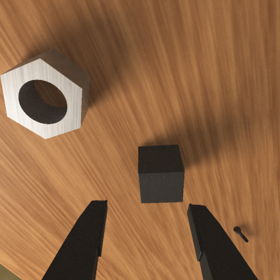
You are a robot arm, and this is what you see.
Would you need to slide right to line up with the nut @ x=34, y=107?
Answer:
No
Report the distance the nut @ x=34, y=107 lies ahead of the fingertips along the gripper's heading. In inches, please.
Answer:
About 1.2 in
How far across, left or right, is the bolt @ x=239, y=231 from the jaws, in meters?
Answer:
Right: 0.082 m
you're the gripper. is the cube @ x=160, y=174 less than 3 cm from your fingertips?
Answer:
Yes
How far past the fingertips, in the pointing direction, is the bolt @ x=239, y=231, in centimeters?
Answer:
About 3.7 cm
